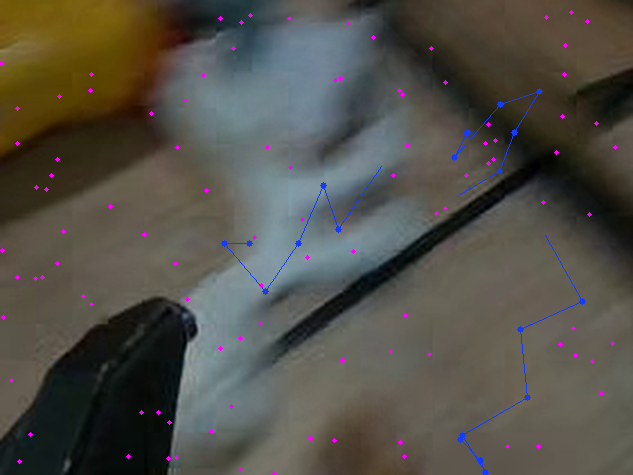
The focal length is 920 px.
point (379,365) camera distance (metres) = 0.19
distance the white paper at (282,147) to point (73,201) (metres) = 0.05
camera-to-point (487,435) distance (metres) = 0.18
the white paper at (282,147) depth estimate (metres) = 0.22
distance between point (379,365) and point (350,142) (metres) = 0.06
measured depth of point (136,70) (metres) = 0.23
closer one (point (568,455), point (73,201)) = point (568,455)
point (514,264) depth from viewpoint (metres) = 0.20
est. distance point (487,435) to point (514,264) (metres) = 0.04
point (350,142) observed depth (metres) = 0.22
